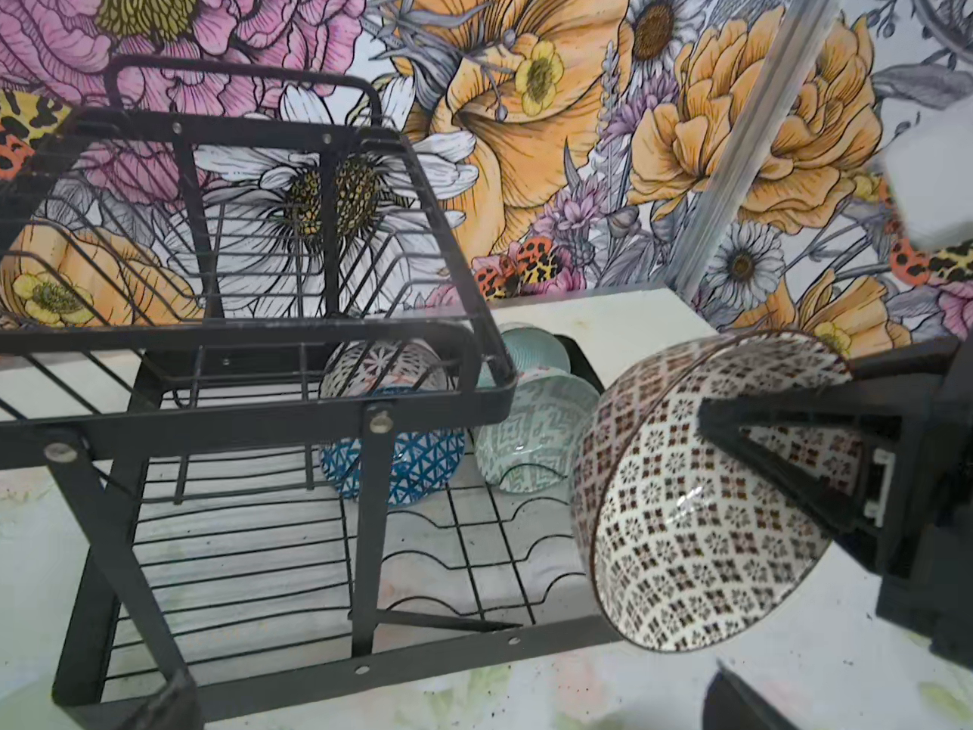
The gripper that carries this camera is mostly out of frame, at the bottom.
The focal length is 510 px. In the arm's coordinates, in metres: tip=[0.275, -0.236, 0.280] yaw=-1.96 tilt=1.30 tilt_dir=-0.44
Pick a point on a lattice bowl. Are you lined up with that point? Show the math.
Lattice bowl: pixel (675, 545)
Spot straight below the gripper: below the picture
Offset right in the picture ≈ 0.114 m
Offset up in the picture ≈ 0.096 m
Picture right, in the arm's axes = (cos(yaw), sin(yaw)) = (cos(-1.96), sin(-1.96)) = (-0.379, -0.925)
Picture up, in the arm's axes = (-sin(yaw), cos(yaw)) = (0.925, -0.379)
Move = offset right · picture right + offset up · picture up = 0.114 · (-0.379, -0.925) + 0.096 · (0.925, -0.379) = (0.046, -0.142) m
Target = tip + move = (0.275, -0.236) + (0.046, -0.142) = (0.321, -0.378) m
Distance to move = √(0.046² + (-0.142)²) = 0.149 m
Lined up (within 0.02 m)? 0.149 ≥ 0.02, so no
